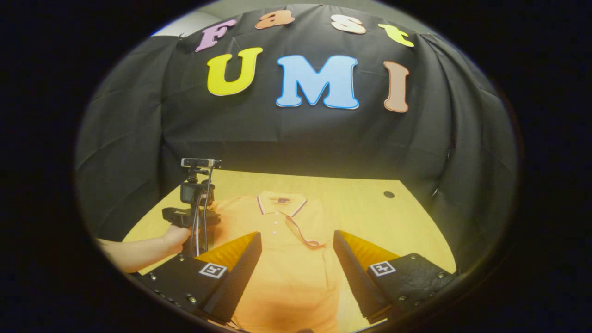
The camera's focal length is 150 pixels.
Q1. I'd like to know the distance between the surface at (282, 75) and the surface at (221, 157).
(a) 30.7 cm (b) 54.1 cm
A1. (b)

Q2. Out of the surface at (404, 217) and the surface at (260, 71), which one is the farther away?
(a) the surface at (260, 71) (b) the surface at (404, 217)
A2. (a)

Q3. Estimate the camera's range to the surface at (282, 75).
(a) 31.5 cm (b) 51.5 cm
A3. (b)

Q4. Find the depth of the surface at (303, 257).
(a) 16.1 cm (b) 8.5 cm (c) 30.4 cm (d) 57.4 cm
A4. (c)

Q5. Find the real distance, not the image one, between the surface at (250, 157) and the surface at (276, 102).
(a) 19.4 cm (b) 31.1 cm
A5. (b)

